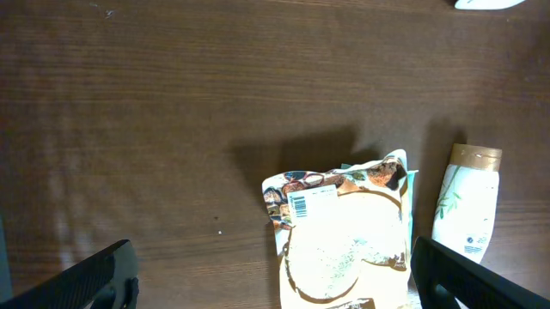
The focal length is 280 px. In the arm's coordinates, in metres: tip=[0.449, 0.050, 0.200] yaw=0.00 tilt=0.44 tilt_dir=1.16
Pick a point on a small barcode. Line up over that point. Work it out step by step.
Small barcode: pixel (301, 209)
Where the gripper would land: (238, 176)
Error right in the image ≈ 0.061 m
Error up in the image ≈ -0.029 m
Image right, in the arm's axes = (cos(yaw), sin(yaw)) = (cos(0.00), sin(0.00)) = (1.000, 0.000)
Image up, in the arm's axes = (-sin(yaw), cos(yaw)) = (0.000, 1.000)
Move = error right · image right + error up · image up = 0.061 · (1.000, 0.000) + (-0.029) · (0.000, 1.000) = (0.061, -0.029) m
New position = tip + move = (0.449, 0.050) + (0.061, -0.029) = (0.510, 0.021) m
Length of the move = √(0.061² + (-0.029)²) = 0.068 m
Lined up already (within 0.02 m)? 0.068 ≥ 0.02, so no
